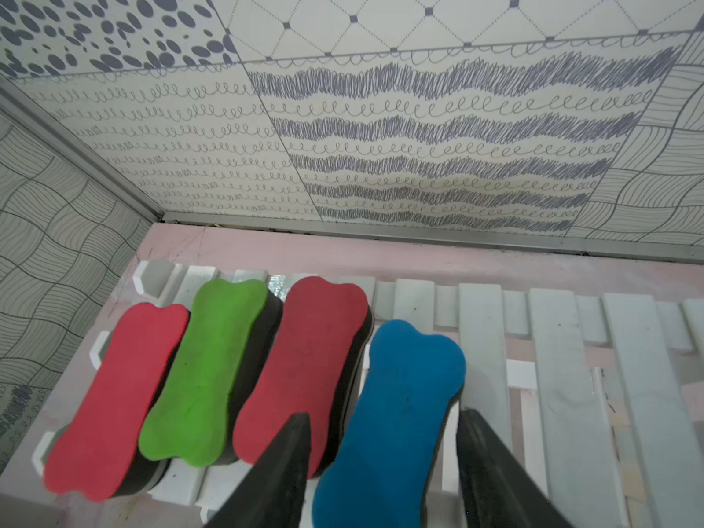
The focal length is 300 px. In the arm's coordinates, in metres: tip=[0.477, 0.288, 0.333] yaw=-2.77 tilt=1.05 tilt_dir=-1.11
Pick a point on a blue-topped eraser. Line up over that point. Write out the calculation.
Blue-topped eraser: at (371, 490)
Going straight down, the gripper lands at: (385, 430)
Gap right in the image ≈ -0.005 m
Gap up in the image ≈ -0.015 m
Image right, in the arm's axes = (cos(yaw), sin(yaw)) = (cos(-2.77), sin(-2.77)) = (-0.932, -0.363)
Image up, in the arm's axes = (-sin(yaw), cos(yaw)) = (0.363, -0.932)
Move = gap right × image right + gap up × image up = -0.005 × (-0.932, -0.363) + (-0.015) × (0.363, -0.932) = (-0.001, 0.016) m
Target = tip + move = (0.477, 0.288) + (-0.001, 0.016) = (0.476, 0.304) m
Length of the move = √((-0.001)² + 0.016²) = 0.016 m
Lined up already (within 0.02 m)? 0.016 < 0.02, so yes
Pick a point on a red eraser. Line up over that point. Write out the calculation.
Red eraser: at (95, 463)
Going straight down, the gripper lands at: (385, 430)
Gap right in the image ≈ -0.112 m
Gap up in the image ≈ -0.009 m
Image right, in the arm's axes = (cos(yaw), sin(yaw)) = (cos(-2.77), sin(-2.77)) = (-0.932, -0.363)
Image up, in the arm's axes = (-sin(yaw), cos(yaw)) = (0.363, -0.932)
Move = gap right × image right + gap up × image up = -0.112 × (-0.932, -0.363) + (-0.009) × (0.363, -0.932) = (0.101, 0.049) m
Target = tip + move = (0.477, 0.288) + (0.101, 0.049) = (0.578, 0.337) m
Length of the move = √(0.101² + 0.049²) = 0.112 m
Lined up already (within 0.02 m)? 0.112 ≥ 0.02, so no
